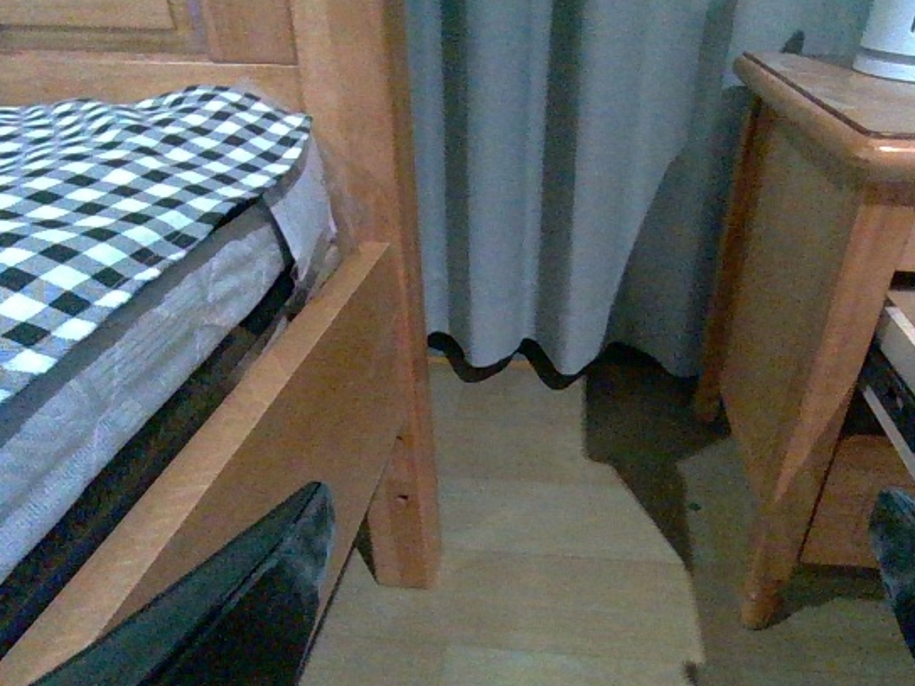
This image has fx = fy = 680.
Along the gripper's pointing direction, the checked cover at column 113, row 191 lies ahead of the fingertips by 22.2 cm.
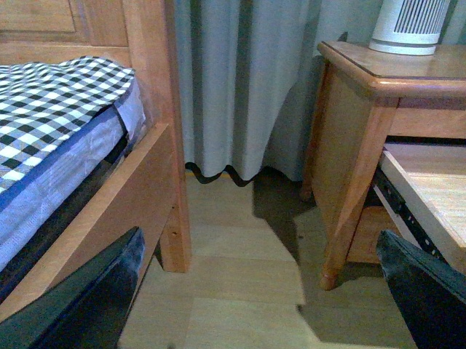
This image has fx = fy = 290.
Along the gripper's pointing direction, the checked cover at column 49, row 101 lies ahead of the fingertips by 22.0 cm.
